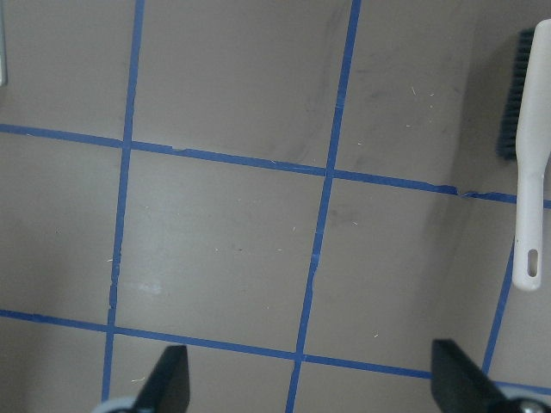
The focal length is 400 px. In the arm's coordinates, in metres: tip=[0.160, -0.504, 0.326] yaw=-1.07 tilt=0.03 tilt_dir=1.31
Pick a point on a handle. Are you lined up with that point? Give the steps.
Handle: at (527, 262)
Going straight down, the gripper lands at: (294, 232)
Offset right in the image ≈ 0.230 m
Offset up in the image ≈ -0.023 m
Image right, in the arm's axes = (cos(yaw), sin(yaw)) = (cos(-1.07), sin(-1.07)) = (0.480, -0.877)
Image up, in the arm's axes = (-sin(yaw), cos(yaw)) = (0.877, 0.480)
Move = offset right × image right + offset up × image up = 0.230 × (0.480, -0.877) + (-0.023) × (0.877, 0.480) = (0.090, -0.213) m
Goal = tip + move = (0.160, -0.504) + (0.090, -0.213) = (0.250, -0.717) m
Length of the move = √(0.090² + (-0.213)²) = 0.231 m
Lined up (within 0.02 m)? 0.231 ≥ 0.02, so no
